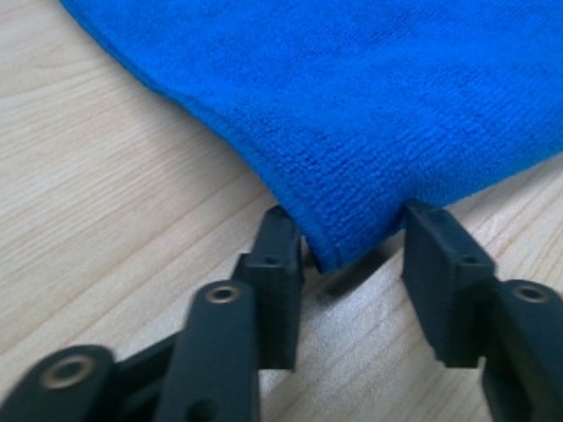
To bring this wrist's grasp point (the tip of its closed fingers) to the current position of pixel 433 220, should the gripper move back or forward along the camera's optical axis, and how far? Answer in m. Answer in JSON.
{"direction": "back", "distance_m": 0.031}

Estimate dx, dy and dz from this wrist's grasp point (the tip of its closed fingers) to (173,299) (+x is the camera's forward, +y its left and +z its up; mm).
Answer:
(1, 51, -18)

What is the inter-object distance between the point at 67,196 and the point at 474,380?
0.137m

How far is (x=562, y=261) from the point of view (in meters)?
0.106

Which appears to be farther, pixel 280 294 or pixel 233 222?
pixel 233 222

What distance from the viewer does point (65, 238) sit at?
0.127 metres

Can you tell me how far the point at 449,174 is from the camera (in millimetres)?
97

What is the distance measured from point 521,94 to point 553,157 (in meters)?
0.023

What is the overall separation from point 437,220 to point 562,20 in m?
0.138

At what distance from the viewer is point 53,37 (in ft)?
0.577

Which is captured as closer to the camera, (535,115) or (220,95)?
(535,115)

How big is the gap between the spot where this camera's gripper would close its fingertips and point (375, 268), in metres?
0.012

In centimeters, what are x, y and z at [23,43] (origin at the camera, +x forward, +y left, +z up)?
(17.6, 11.2, 7.3)

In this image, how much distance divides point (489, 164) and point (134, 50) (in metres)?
0.140

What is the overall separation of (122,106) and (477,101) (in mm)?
127

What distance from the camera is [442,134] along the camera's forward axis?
0.098 meters

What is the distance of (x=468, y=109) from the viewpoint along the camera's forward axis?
0.106m

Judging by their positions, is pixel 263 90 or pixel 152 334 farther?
pixel 263 90

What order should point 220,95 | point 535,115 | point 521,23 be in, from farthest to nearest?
point 521,23
point 220,95
point 535,115

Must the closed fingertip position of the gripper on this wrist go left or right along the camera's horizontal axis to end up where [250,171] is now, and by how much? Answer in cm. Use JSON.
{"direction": "left", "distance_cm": 3.0}

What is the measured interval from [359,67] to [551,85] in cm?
6.4

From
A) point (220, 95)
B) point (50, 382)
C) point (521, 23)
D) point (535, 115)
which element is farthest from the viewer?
point (521, 23)

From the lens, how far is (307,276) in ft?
0.367

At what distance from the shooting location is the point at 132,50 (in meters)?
0.159

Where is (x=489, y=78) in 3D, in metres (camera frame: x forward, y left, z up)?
(0.120, -0.069, 0.044)

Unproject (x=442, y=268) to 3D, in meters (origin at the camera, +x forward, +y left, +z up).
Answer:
(0.071, -0.031, -0.011)

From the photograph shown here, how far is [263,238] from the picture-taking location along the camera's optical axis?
3.25 inches
